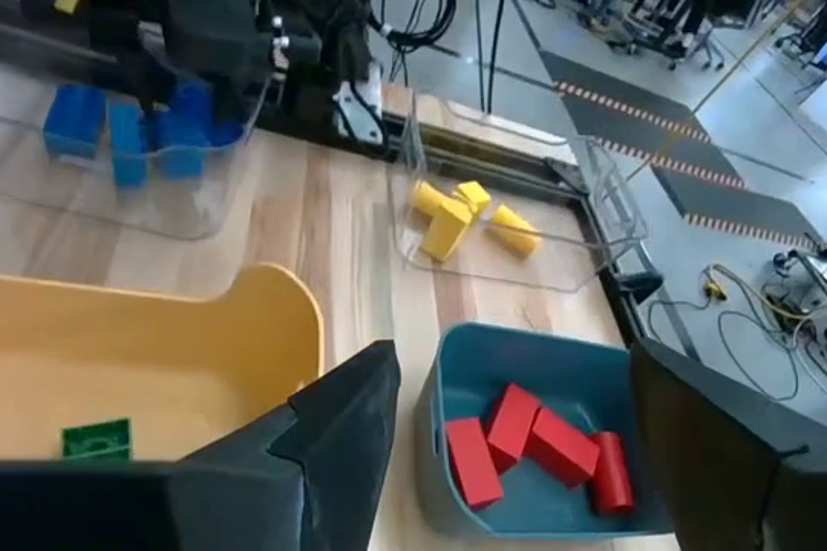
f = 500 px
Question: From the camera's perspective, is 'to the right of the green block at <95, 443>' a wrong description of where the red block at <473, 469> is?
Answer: no

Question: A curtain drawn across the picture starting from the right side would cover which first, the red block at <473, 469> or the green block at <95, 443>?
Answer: the red block

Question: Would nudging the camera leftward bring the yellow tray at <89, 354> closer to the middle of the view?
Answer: yes

